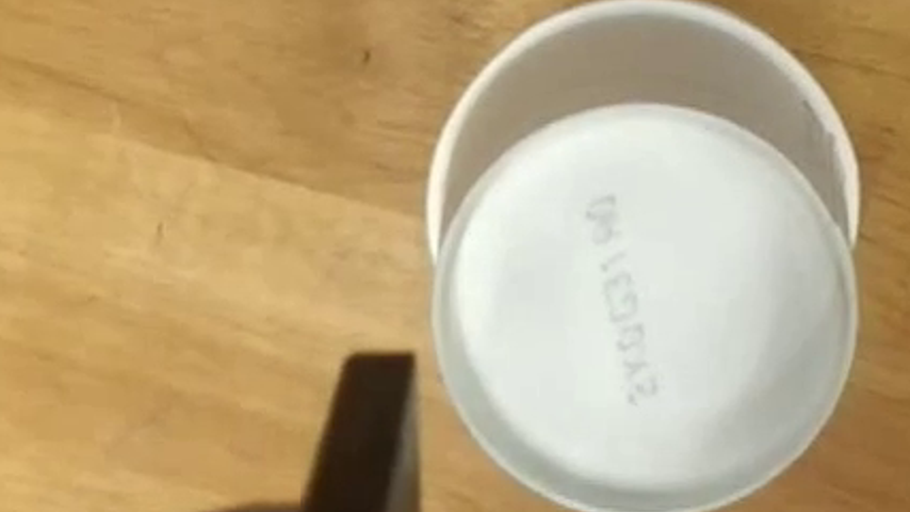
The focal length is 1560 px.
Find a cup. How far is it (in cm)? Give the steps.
Location: (648, 171)
Edges: (433, 258), (851, 258)
Size in the image = 851 − 433 = 418 px
Real size ≈ 6.5 cm
Depth = focal length × real size / size in the image = 1560 × 6.5 / 418 = 24.3 cm
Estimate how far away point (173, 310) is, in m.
0.365
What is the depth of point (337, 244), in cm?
36.2
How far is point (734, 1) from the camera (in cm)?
35.0
